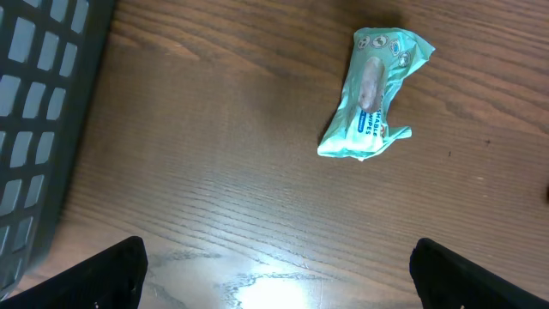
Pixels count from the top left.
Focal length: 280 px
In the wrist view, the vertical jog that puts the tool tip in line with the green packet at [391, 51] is 5 cm up.
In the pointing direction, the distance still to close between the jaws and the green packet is 17 cm.
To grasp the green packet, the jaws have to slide right.
